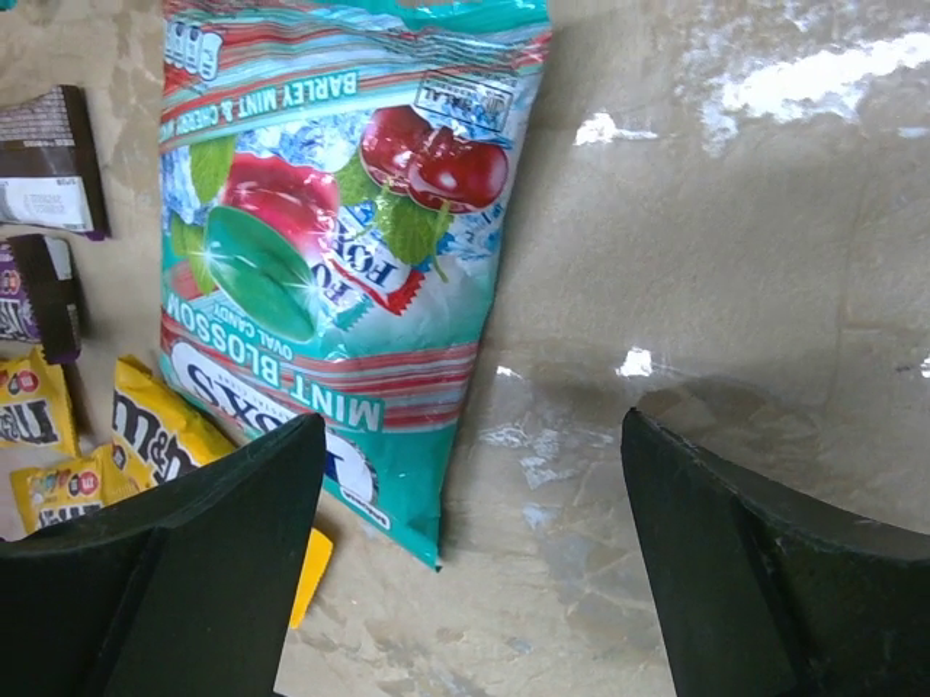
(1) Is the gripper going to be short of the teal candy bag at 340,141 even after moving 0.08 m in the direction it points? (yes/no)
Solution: no
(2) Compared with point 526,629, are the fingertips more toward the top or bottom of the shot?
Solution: top
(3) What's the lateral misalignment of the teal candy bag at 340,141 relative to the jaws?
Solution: left by 0.031 m
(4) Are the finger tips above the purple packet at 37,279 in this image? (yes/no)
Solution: no
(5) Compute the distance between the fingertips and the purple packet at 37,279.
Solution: 0.244 m
